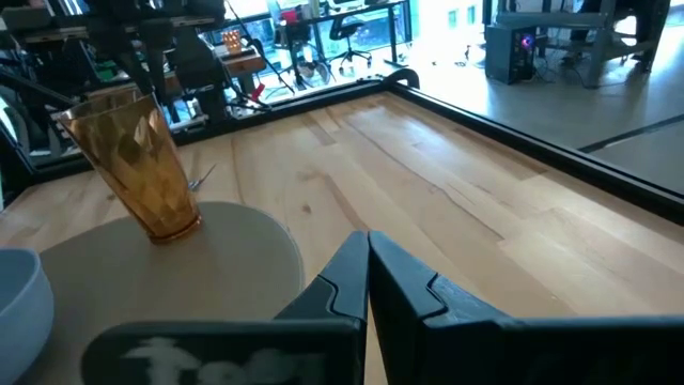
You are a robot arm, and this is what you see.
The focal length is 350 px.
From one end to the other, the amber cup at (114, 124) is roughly 16.8 cm.
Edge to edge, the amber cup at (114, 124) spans 7.4 cm.
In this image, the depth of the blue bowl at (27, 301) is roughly 24.3 cm.
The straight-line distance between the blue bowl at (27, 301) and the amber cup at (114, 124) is 15.3 cm.
